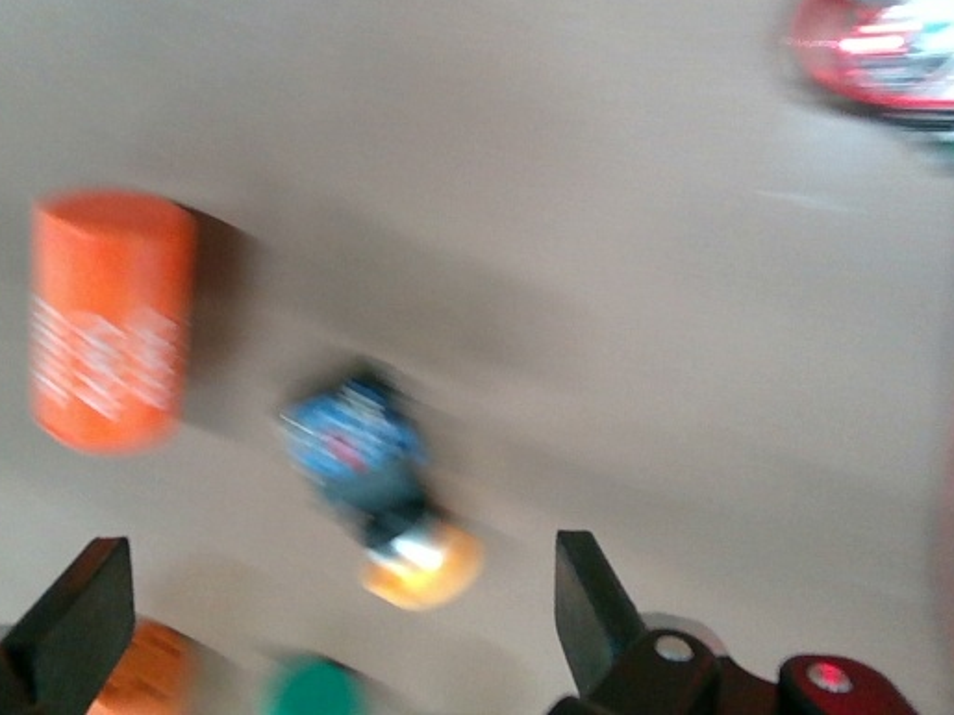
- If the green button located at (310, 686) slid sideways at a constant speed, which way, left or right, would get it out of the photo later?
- right
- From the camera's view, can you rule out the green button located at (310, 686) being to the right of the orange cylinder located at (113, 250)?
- no
